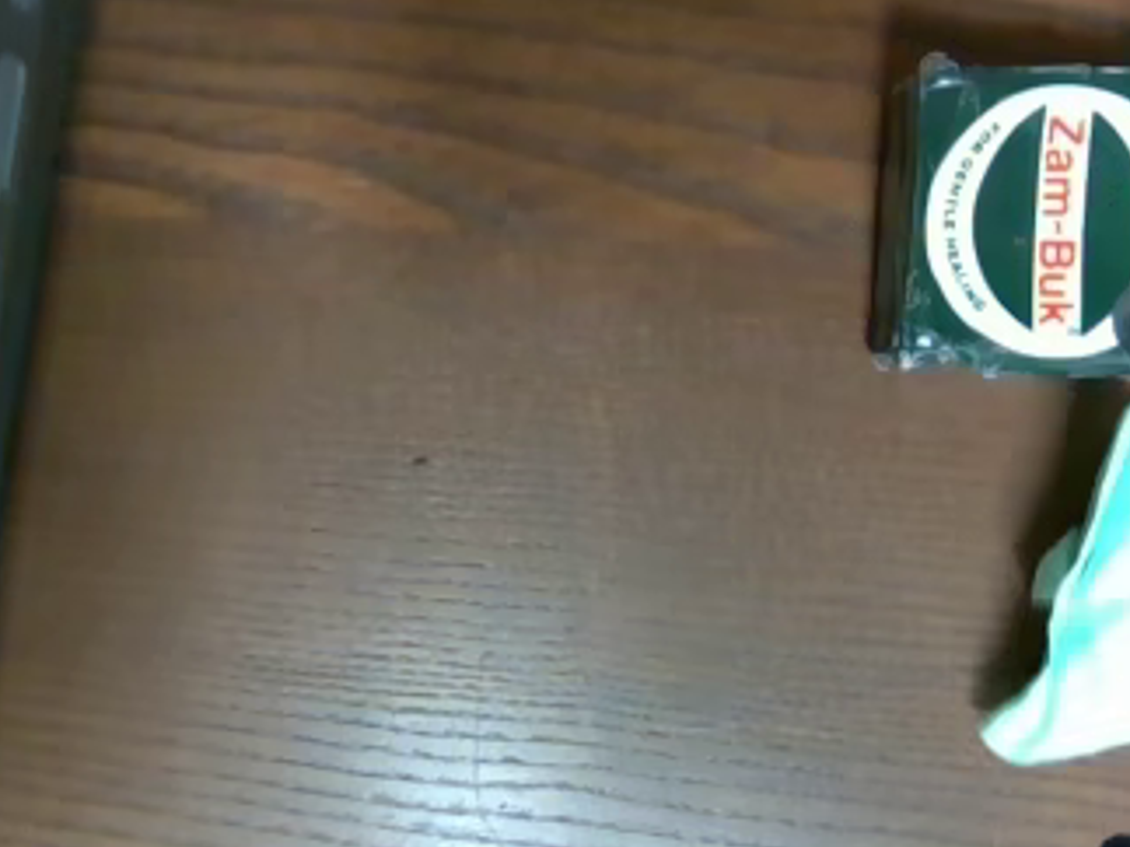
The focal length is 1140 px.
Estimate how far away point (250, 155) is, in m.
0.266
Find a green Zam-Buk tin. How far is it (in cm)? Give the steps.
Pixel: (1047, 190)
Edge pixels: (1040, 371), (1053, 67)
Size in the image = sqrt((1053 - 1040)^2 + (371 - 67)^2) = 304 px
True size ≈ 6.2 cm
Distance from the camera = focal length * true size / size in the image = 1140 * 6.2 / 304 = 23.2 cm
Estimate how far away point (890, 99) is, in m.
0.256
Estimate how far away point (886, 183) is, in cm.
25.0
